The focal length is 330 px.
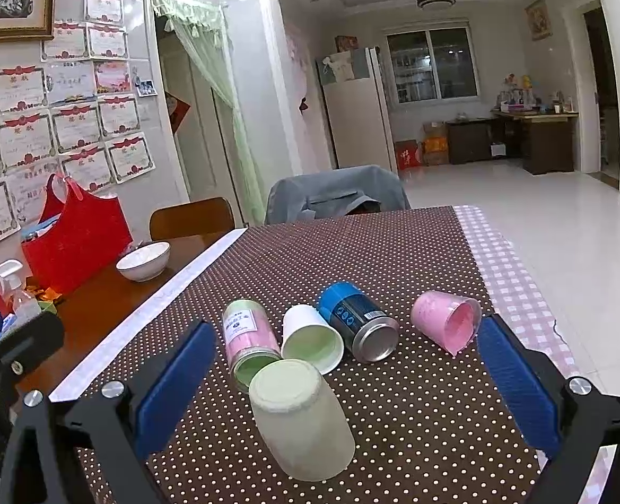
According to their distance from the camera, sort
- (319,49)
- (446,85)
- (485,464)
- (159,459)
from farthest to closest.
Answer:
(446,85) > (319,49) > (159,459) > (485,464)

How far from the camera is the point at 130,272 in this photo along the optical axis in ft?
2.515

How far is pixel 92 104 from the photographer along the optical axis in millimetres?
1120

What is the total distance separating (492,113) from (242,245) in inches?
190.74

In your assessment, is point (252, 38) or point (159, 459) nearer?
point (159, 459)

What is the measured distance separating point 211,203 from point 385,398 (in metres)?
1.050

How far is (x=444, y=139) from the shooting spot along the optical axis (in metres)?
4.436

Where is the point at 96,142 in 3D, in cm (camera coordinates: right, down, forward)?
(-96.6, -45.8, 117.7)

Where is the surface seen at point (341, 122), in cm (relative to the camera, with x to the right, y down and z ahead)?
(36.5, -159.0, 379.9)

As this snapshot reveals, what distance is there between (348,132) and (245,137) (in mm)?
1773

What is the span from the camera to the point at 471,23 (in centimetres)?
362.0

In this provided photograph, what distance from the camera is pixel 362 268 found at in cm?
61.1

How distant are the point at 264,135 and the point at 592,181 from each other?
138.59 inches

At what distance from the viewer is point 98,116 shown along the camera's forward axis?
1.167m

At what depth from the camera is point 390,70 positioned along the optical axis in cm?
434.9

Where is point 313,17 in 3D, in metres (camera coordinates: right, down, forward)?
(-0.040, -3.084, 3.547)

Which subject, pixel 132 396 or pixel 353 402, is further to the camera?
pixel 353 402

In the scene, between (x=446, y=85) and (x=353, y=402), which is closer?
(x=353, y=402)

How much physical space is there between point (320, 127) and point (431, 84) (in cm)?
224.8

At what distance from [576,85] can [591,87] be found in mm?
213

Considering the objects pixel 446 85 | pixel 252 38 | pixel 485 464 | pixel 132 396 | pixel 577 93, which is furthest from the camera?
pixel 446 85

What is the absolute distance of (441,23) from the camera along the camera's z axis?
3794mm

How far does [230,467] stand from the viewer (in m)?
0.277
